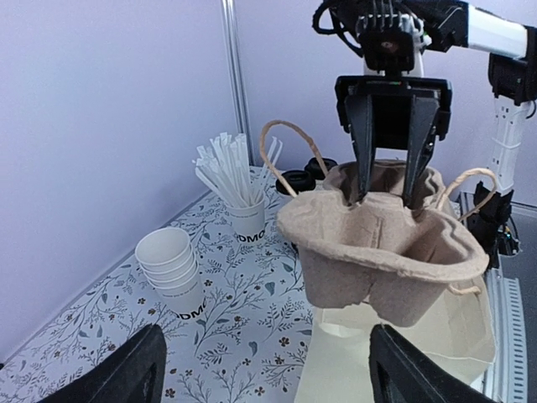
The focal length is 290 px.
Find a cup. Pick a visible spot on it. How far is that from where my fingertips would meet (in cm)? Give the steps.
Where the fingertips would meet: at (266, 342), depth: about 9.4 cm
Cup: at (247, 220), depth: about 58.2 cm
Forward = object depth - fingertip depth = 58.2 - 9.4 = 48.8 cm
Right of the fingertips: about -3.9 cm
Down from the fingertips: about -0.6 cm
Straight-line distance = sqrt(forward^2 + right^2 + down^2) = sqrt(48.8^2 + (-3.9)^2 + (-0.6)^2) = 49.0 cm
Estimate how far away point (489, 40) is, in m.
0.258
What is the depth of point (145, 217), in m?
0.696
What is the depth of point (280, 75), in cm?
83.0
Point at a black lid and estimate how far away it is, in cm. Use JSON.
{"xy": [300, 180], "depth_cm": 61.2}
